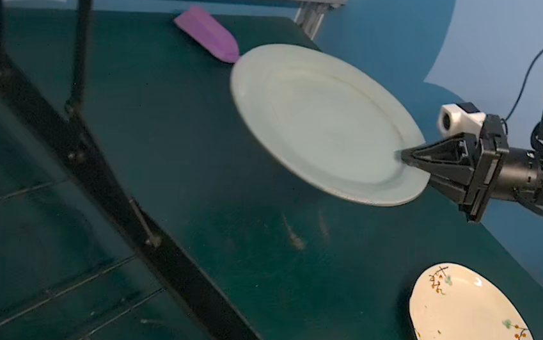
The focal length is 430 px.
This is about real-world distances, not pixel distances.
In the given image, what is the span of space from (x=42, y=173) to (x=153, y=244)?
137 mm

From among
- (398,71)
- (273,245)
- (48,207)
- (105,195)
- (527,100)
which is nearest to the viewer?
(105,195)

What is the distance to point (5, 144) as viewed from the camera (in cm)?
45.5

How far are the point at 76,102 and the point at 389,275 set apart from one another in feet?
1.154

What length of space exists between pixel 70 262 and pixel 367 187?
25.1 centimetres

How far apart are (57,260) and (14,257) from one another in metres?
0.026

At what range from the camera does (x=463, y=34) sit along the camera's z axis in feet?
2.290

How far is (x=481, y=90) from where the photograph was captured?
2.261 ft

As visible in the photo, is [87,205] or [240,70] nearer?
[240,70]

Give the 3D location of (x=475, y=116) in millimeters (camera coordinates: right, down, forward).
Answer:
(242, -60, 475)

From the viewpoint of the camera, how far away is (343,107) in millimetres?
473

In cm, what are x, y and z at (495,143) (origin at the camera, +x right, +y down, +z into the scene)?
(22.5, -2.6, 39.6)

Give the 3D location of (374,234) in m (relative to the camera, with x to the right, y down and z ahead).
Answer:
(0.136, 0.081, 0.544)

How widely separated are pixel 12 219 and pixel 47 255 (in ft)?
0.128

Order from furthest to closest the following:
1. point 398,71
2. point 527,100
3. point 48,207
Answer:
point 398,71 → point 527,100 → point 48,207

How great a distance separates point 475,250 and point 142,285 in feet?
1.526

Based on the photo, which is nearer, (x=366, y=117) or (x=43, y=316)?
(x=43, y=316)

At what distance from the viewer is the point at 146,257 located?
38.8 cm

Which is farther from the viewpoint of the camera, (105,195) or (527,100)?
(527,100)

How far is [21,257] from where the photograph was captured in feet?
1.272

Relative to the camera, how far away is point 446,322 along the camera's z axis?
48.1 centimetres

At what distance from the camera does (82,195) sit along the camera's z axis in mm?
443

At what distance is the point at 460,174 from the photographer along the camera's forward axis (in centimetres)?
41.6
